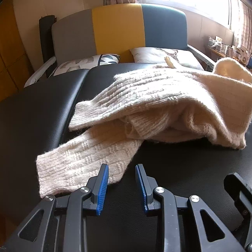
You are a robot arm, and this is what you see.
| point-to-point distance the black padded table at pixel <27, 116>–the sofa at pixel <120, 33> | 33.7 inches |
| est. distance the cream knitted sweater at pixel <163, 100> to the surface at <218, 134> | 5.0 inches |
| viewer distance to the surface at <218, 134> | 6.7 inches |
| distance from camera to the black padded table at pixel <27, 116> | 11.5 inches |
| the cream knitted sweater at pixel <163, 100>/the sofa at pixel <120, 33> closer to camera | the cream knitted sweater |
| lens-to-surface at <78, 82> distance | 14.6 inches |
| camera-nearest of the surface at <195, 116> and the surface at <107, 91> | the surface at <195, 116> |
